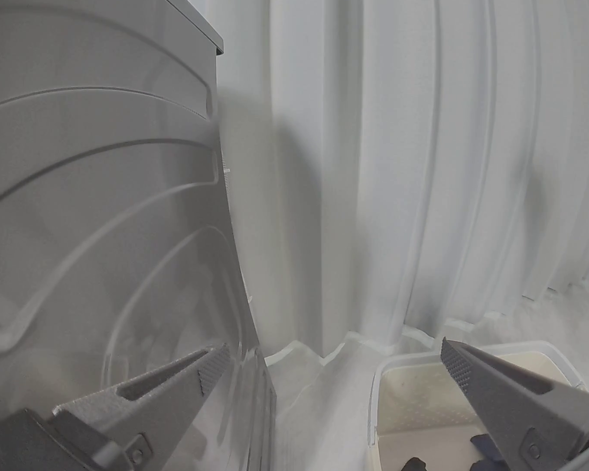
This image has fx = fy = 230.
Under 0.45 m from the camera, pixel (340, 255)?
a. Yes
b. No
b
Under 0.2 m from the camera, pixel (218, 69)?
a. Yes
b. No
b
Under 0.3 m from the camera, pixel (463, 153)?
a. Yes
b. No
b
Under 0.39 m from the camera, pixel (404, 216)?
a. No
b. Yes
a
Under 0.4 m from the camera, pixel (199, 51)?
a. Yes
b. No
a
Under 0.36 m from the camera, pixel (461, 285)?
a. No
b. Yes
a
